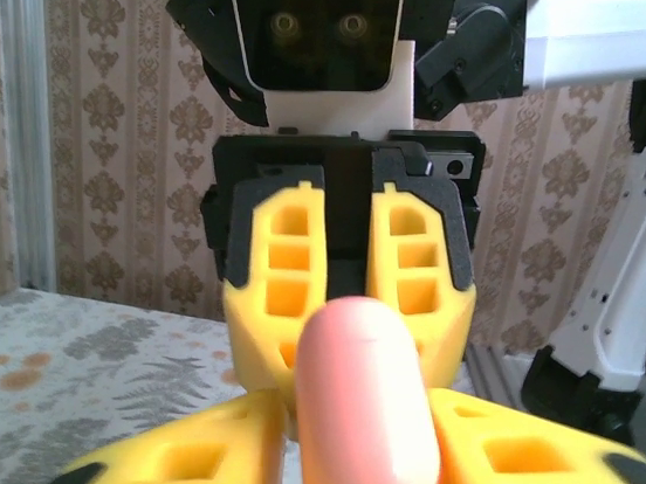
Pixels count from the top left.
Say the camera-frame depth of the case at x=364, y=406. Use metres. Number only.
0.065

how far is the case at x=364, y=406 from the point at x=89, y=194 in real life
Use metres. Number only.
0.804

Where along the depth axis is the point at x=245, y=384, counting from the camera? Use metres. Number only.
0.119

